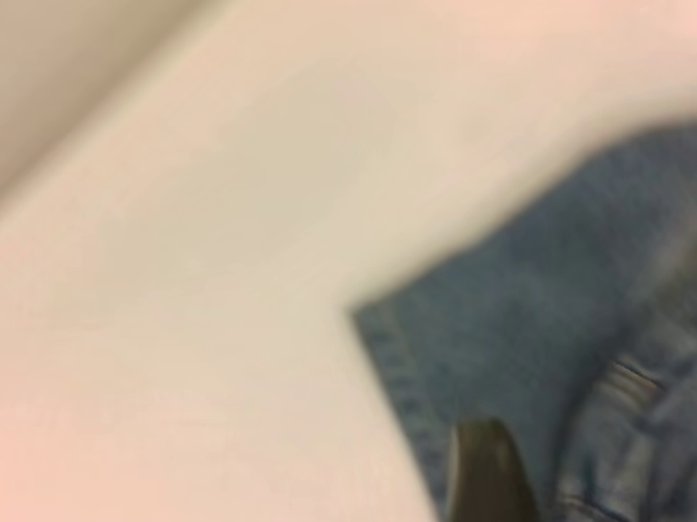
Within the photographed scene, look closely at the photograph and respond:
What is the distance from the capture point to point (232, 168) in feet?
1.326

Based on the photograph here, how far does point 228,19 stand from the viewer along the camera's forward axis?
41.0cm

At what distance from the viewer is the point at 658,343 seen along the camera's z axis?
0.323m

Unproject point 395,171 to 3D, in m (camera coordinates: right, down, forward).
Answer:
(0.021, -0.041, 0.381)

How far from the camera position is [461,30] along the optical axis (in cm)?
37.6

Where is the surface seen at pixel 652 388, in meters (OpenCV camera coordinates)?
(0.117, 0.049, 0.322)

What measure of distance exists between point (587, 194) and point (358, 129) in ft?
0.355

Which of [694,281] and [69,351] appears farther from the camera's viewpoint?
[69,351]

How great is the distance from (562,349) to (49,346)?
10.13 inches

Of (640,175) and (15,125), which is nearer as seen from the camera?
(640,175)

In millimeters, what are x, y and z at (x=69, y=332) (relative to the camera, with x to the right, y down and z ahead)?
(-143, 37, 425)

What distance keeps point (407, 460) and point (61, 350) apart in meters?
0.187

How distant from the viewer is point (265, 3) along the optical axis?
405mm

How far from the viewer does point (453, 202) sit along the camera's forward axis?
0.371 m

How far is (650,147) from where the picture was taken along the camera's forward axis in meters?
0.335

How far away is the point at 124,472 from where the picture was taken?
412 millimetres

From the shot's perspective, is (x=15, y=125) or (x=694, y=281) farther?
(x=15, y=125)

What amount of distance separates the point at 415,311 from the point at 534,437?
0.074 meters

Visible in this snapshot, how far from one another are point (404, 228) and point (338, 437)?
102mm

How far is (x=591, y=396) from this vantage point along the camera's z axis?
33.1 centimetres

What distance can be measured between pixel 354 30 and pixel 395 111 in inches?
1.72
